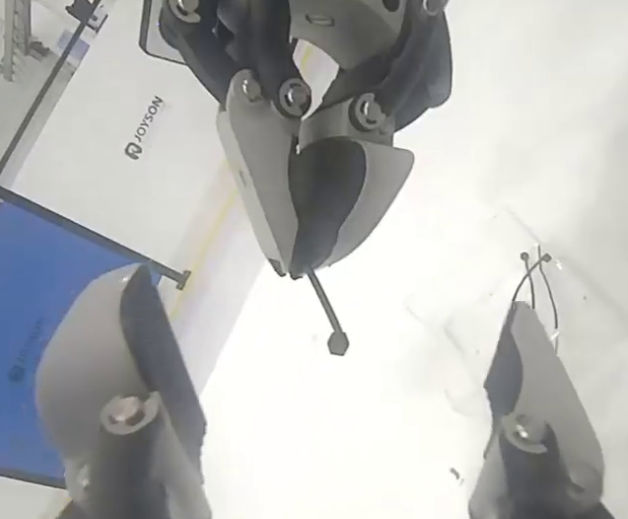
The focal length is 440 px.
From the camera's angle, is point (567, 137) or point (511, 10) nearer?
point (567, 137)

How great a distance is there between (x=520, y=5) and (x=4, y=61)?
3826mm

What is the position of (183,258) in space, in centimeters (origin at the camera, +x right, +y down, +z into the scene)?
(-78.7, 2.0, 273.7)

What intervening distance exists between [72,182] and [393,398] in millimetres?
2674

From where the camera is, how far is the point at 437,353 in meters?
0.322

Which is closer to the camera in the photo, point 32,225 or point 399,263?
point 399,263

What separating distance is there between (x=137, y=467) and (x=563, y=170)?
0.335 metres

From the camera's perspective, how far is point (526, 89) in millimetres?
390

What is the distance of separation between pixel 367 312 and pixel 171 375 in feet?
1.098

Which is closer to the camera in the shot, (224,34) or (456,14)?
(224,34)

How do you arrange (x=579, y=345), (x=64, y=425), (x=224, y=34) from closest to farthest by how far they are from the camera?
1. (x=64, y=425)
2. (x=224, y=34)
3. (x=579, y=345)

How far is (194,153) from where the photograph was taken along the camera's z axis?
2800 mm

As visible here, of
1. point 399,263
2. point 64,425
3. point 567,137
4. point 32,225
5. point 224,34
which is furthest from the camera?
point 32,225

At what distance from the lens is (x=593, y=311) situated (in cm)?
24.4

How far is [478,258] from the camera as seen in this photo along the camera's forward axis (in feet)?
1.113

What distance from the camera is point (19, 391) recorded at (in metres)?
2.342

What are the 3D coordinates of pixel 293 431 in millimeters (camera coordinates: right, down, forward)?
(-20, 171, 414)

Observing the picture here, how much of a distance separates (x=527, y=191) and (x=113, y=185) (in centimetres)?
266.7

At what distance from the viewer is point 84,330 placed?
93 mm

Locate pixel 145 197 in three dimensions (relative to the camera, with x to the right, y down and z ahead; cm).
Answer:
(-98.1, -33.0, 268.6)

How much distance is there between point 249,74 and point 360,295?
1.058 feet

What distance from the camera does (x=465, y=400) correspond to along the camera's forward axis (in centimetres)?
28.0

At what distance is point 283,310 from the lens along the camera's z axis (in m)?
0.536
